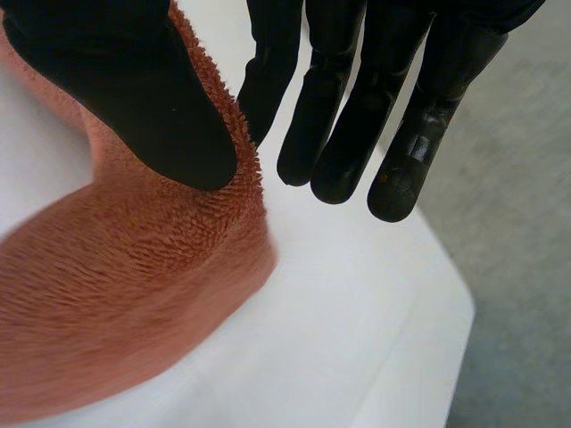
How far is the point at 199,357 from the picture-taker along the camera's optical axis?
26.7 centimetres

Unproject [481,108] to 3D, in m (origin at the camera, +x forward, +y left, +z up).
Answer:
(0.574, -0.328, 0.169)

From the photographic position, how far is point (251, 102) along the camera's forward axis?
144 millimetres

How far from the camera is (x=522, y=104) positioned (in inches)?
21.22

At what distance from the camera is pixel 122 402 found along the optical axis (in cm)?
22.4

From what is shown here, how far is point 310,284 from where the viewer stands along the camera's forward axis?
0.374 m

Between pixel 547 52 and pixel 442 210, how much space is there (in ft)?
0.962

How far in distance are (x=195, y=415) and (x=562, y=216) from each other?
1.991 ft

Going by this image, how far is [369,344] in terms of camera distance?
1.289ft

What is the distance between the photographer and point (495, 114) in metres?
0.565

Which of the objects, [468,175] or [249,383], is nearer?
[249,383]

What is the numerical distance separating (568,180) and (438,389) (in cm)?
37.5

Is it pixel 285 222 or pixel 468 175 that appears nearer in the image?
pixel 285 222

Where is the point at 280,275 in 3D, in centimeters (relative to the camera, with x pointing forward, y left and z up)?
(35.4, 0.2, -6.4)

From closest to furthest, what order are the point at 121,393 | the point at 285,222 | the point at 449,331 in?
the point at 121,393, the point at 285,222, the point at 449,331

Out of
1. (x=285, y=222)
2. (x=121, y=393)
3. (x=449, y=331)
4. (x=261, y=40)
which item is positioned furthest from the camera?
(x=449, y=331)

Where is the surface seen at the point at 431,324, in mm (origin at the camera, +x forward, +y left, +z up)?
(496, -211, -161)

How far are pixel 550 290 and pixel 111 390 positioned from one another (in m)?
0.675

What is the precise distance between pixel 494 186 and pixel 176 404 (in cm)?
59.5

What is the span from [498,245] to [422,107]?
0.625 metres

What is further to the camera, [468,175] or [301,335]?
[468,175]

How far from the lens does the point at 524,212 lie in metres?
0.589

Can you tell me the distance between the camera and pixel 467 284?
0.650m
